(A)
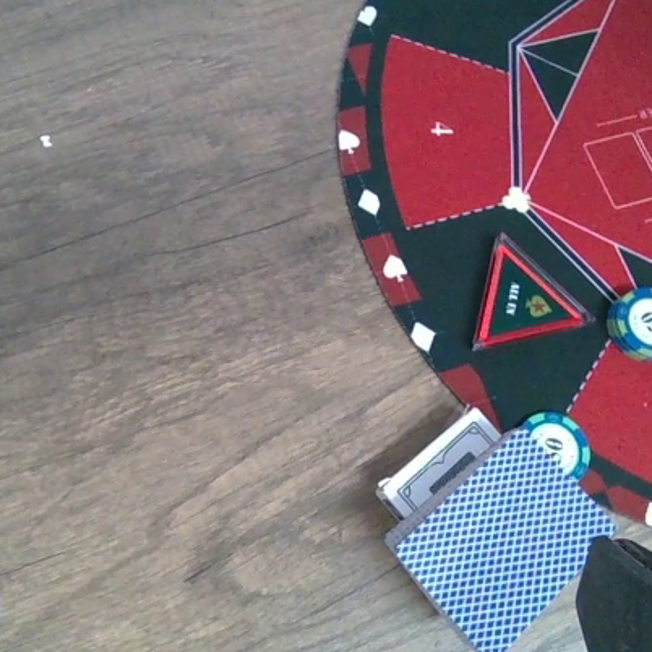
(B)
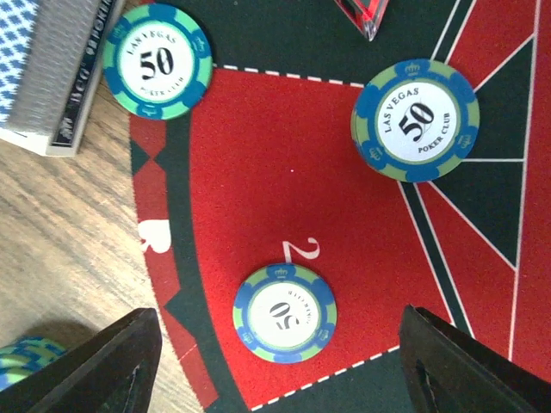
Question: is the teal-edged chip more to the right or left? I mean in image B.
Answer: Left.

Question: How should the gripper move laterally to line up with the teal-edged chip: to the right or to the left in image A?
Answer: Right.

